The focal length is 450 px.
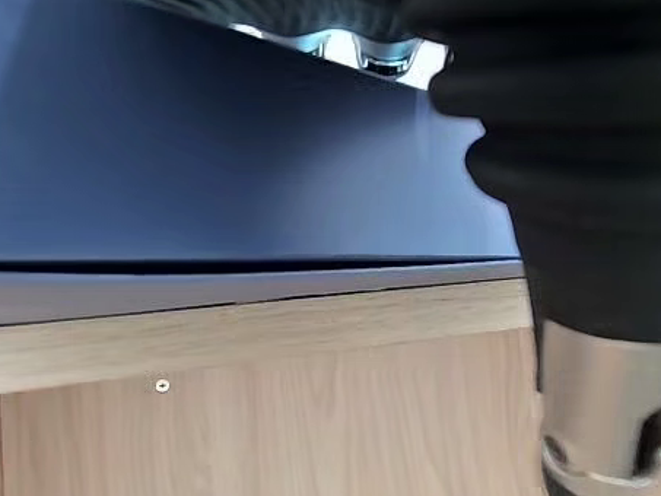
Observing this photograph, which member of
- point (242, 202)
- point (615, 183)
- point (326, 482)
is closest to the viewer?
point (615, 183)

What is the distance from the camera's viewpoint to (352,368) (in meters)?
0.340

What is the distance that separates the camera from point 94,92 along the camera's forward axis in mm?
71

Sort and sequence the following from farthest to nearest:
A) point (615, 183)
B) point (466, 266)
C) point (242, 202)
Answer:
point (466, 266) > point (242, 202) > point (615, 183)

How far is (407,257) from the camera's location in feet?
0.322

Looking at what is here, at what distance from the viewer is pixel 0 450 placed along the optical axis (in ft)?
0.909

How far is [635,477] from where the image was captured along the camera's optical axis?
0.216ft

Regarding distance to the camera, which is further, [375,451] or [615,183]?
[375,451]

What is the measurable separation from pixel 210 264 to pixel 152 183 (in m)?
0.016

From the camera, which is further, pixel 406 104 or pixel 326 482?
pixel 326 482

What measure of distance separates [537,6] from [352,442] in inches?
13.01

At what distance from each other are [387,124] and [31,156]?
6.2 centimetres

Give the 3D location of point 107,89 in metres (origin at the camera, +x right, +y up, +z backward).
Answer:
(-0.034, 0.024, -0.072)

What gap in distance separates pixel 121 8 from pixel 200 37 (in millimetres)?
12

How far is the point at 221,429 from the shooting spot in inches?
12.45

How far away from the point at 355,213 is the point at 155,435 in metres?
0.283

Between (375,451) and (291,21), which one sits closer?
(291,21)

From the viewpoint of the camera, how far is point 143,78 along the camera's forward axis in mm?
75

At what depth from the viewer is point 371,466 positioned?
332mm

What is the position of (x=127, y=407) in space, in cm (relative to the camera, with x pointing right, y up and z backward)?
(-13.7, -10.8, -30.6)

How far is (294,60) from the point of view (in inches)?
3.49

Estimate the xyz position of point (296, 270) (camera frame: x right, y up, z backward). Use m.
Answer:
(-0.006, -0.004, -0.087)

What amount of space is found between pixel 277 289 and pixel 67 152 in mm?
47
